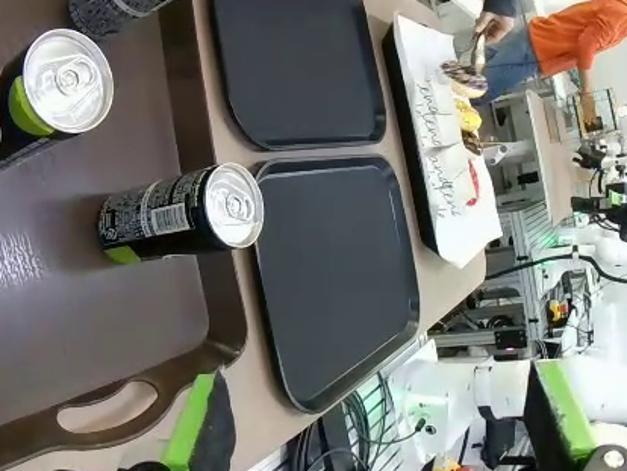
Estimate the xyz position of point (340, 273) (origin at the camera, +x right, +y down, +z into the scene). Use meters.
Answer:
(0.030, 0.044, 0.633)

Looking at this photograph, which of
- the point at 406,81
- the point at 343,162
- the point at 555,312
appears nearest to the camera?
the point at 343,162

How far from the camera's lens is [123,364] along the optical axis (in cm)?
37.6

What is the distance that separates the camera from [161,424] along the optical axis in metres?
0.387

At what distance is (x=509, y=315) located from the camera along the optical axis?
2501 mm

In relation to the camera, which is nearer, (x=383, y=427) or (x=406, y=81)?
(x=406, y=81)

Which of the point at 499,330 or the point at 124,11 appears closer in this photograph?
the point at 124,11

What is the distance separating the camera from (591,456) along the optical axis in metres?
0.087

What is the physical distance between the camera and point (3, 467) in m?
0.270

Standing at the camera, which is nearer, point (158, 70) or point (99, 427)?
point (99, 427)

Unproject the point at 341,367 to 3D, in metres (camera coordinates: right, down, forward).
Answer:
(0.031, 0.150, 0.612)

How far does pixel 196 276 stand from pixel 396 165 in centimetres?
43.7

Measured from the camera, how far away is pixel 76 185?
1.191 ft

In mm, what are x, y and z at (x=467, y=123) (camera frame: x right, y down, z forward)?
(274, -199, 941)

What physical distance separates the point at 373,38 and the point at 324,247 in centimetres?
36.8

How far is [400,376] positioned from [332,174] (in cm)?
56.0

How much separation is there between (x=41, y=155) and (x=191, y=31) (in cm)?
17.6

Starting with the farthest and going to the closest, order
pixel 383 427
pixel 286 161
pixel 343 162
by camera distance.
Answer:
pixel 383 427
pixel 343 162
pixel 286 161

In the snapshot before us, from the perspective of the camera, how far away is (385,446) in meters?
0.970

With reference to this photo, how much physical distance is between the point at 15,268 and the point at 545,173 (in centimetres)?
224.4

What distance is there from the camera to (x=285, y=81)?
23.30 inches

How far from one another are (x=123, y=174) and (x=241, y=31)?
8.82 inches

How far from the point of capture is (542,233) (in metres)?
2.537
